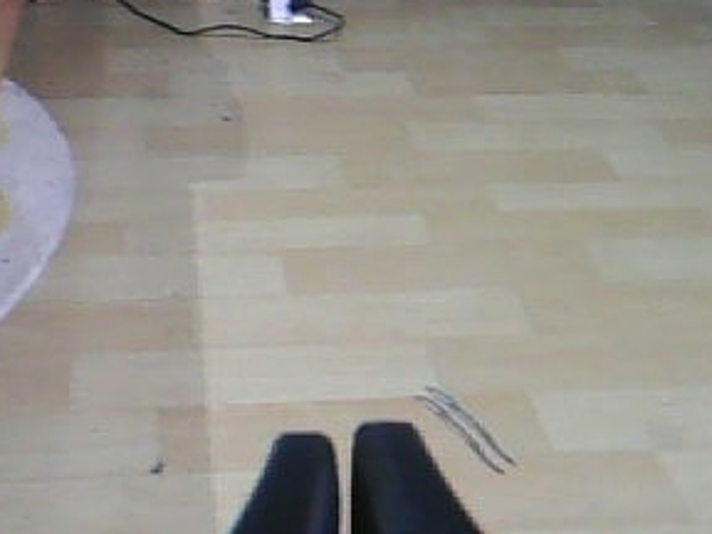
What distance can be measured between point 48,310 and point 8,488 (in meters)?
0.363

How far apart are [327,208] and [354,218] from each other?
2.05 inches

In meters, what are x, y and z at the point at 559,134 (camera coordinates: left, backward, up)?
(-0.390, -2.339, 0.252)

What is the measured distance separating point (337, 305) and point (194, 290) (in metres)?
0.213

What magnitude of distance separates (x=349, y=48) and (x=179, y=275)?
3.163ft

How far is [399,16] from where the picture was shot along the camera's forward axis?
281.5 cm

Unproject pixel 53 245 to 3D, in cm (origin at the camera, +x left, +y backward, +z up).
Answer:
(46.4, -187.8, 3.2)

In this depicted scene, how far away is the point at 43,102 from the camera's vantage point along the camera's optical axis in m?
2.326

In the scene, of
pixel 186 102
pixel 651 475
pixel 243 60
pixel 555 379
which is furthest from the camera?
pixel 243 60

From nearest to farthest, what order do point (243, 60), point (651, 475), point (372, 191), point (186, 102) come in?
point (651, 475) < point (372, 191) < point (186, 102) < point (243, 60)

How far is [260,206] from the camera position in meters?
2.037

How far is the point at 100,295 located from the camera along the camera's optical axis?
1.790 meters

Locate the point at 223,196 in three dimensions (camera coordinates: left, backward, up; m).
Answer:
(0.221, -2.054, 0.118)

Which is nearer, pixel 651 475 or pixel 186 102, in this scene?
pixel 651 475

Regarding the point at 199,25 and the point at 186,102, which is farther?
the point at 199,25

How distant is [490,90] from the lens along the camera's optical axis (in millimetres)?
2495

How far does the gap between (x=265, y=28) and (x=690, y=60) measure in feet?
3.077

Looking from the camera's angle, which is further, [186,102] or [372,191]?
[186,102]

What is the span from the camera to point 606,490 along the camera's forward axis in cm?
150.7

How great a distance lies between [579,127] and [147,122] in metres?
0.827

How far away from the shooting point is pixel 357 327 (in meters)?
1.757

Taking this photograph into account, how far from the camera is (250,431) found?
155.4cm

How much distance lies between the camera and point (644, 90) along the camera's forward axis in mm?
2539
